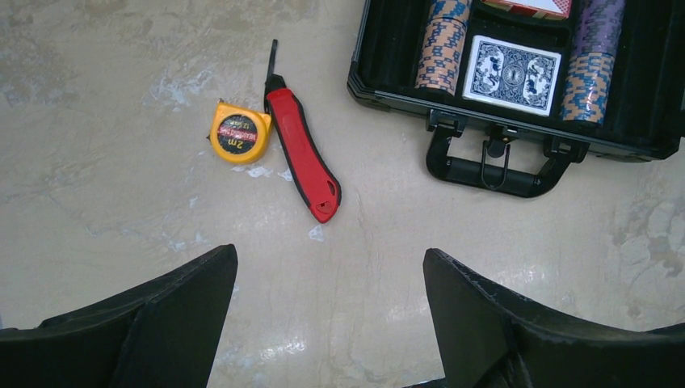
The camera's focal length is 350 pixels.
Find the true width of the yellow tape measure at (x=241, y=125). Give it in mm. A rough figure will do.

A gripper closing on the yellow tape measure at (x=241, y=125) needs an opening of about 58 mm.

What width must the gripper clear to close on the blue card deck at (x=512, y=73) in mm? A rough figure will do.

The span of the blue card deck at (x=512, y=73) from edge to edge is 90 mm.

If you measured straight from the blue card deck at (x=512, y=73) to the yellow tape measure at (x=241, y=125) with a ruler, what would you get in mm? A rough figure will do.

The segment joining the blue card deck at (x=512, y=73) and the yellow tape measure at (x=241, y=125) has a length of 278 mm.

